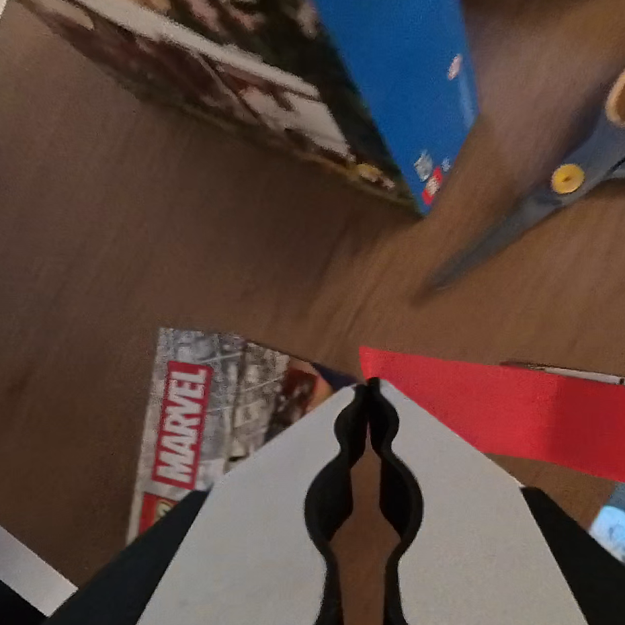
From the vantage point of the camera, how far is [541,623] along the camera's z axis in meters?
0.061

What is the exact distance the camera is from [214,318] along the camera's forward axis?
41.7cm

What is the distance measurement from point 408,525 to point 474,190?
305 millimetres

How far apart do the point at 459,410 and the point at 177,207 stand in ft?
1.146

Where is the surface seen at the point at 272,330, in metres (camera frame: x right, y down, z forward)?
(-0.026, 0.019, 0.397)

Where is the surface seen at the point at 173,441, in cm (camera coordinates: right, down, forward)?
(-6.0, 6.0, 23.9)

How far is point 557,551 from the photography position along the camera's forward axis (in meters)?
0.073

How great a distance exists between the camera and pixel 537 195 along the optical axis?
0.338 metres

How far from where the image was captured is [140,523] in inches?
9.34

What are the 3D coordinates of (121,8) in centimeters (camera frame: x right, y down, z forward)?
(-8.2, -12.9, 29.6)

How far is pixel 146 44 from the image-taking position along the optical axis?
32.8 centimetres

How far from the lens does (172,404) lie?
0.244 metres

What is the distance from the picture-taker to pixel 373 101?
0.851ft

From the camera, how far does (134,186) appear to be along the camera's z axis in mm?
469
